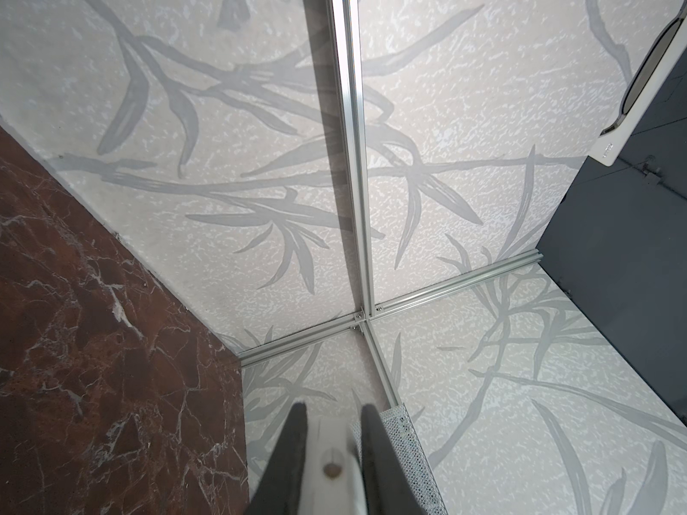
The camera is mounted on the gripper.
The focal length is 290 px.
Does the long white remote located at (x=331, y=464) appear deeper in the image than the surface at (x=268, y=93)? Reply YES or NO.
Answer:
NO
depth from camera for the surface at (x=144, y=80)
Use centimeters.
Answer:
It's about 34 centimeters away.
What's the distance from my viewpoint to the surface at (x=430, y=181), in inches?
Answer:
23 inches from the camera.
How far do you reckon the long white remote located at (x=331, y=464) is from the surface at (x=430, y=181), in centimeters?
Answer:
approx 59 centimeters
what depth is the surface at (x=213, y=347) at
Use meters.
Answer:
Roughly 0.64 meters.
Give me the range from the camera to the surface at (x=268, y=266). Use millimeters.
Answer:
I'd say 624 millimeters.
